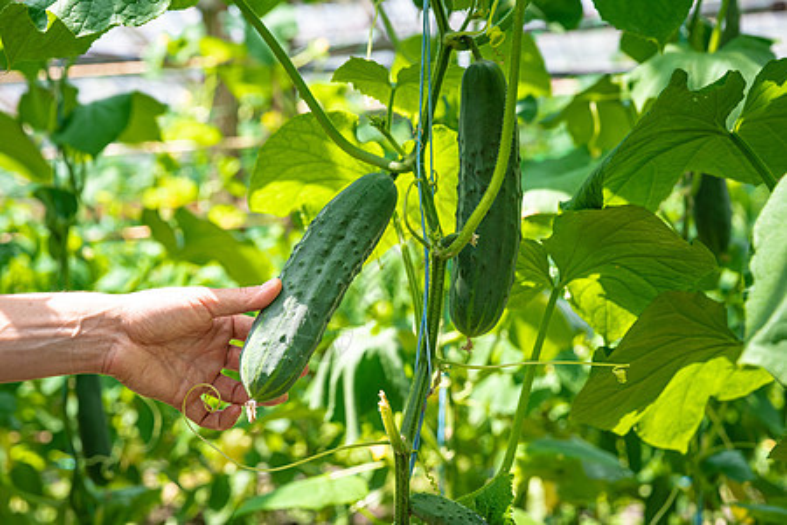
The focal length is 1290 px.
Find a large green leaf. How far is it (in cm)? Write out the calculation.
Pixel: (665, 371)
Edges: (600, 427), (724, 314)
Span in pixels = sqrt((724 - 600)^2 + (427 - 314)^2) = 168 px
True span ≈ 12.9 cm
Depth = focal length * true span / span in pixels = 1290 * 12.9 / 168 = 99.1 cm
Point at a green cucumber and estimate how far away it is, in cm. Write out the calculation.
Pixel: (504, 212)
Edges: (480, 335), (487, 62)
Span in pixels = sqrt((487 - 480)^2 + (335 - 62)^2) = 273 px
True span ≈ 17.5 cm
Depth = focal length * true span / span in pixels = 1290 * 17.5 / 273 = 82.7 cm
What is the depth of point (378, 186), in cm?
84.7
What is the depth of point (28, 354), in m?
1.01
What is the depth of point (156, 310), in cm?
97.9
